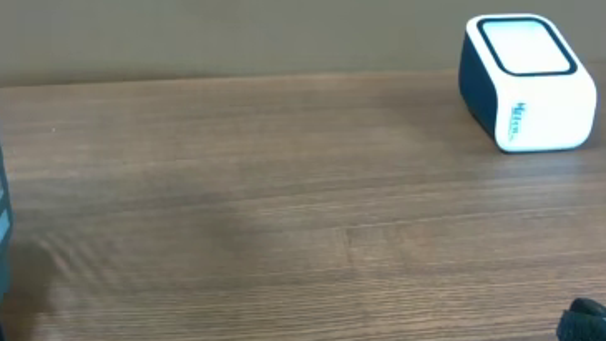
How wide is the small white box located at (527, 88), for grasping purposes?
0.115 metres.
